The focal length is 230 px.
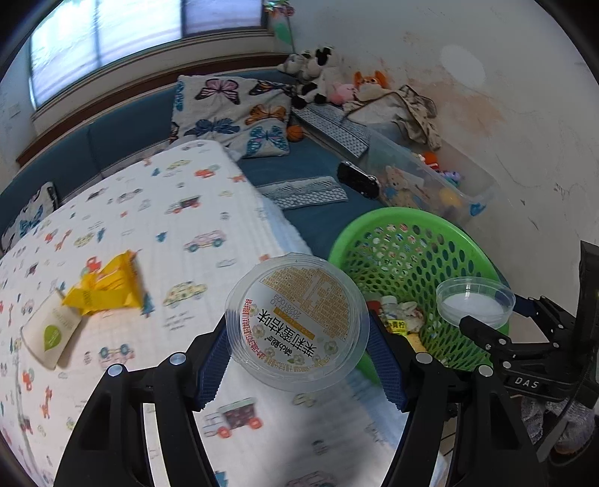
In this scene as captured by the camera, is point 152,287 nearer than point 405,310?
Yes

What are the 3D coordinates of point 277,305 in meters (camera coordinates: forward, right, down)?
(0.108, -0.010, 0.024)

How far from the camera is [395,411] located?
6.33 inches

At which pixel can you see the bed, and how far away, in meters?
(131,232), 0.270 meters

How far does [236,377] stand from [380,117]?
3.093 ft

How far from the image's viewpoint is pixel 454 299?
8.01 inches

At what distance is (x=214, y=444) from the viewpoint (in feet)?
0.448

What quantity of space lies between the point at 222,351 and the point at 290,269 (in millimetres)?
52

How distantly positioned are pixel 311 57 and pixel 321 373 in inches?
53.77

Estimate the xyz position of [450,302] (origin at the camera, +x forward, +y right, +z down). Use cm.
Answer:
(20.2, 16.0, 5.0)

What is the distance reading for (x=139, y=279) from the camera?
22.7 cm

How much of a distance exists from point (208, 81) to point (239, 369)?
1.138 m

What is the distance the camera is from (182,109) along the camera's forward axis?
0.797 meters

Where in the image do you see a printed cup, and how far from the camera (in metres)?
(296,322), 0.107 metres

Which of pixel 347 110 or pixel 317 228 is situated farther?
pixel 347 110

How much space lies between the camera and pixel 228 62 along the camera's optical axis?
99.5 cm

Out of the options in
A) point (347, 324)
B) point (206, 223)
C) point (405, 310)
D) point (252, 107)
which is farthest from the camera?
point (252, 107)

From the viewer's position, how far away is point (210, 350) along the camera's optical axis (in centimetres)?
8.1

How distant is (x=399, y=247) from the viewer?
0.355 metres
